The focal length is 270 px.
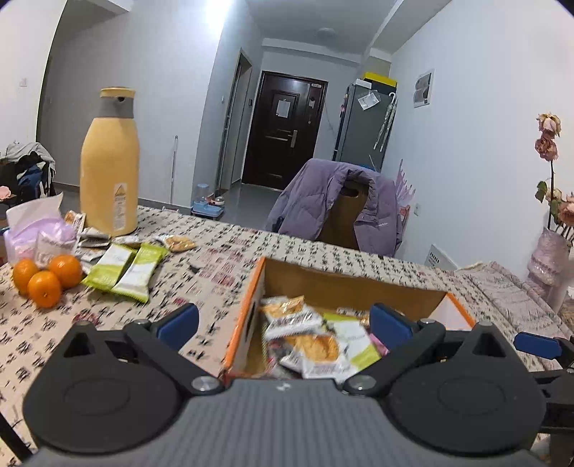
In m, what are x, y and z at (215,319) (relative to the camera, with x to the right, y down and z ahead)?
(-0.094, 0.109, 0.345)

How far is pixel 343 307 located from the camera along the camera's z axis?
41.7cm

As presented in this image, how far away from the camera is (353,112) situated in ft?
8.888

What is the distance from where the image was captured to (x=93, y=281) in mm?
307

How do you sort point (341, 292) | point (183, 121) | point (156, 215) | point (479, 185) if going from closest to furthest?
point (341, 292), point (156, 215), point (479, 185), point (183, 121)

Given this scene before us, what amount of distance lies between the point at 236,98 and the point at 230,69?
811 millimetres

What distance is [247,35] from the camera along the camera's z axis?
111.83 inches

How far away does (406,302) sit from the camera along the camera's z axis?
407mm

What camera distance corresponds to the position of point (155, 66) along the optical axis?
2.163 m

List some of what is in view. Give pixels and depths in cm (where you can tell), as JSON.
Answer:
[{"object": "tall yellow bottle", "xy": [109, 165], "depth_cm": 42.6}, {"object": "purple jacket", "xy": [308, 200], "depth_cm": 118.0}, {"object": "pink tissue pack", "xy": [34, 230]}]

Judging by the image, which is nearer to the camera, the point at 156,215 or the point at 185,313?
the point at 185,313

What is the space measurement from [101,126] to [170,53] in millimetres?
2566

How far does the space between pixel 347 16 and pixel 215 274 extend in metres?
3.527

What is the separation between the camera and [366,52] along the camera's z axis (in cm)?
314.4

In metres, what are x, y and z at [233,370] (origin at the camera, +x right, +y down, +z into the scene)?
(-0.043, 0.110, 0.205)

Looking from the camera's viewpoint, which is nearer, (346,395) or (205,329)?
(346,395)

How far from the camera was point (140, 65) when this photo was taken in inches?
84.55

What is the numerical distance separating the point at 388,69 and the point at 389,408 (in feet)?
13.125
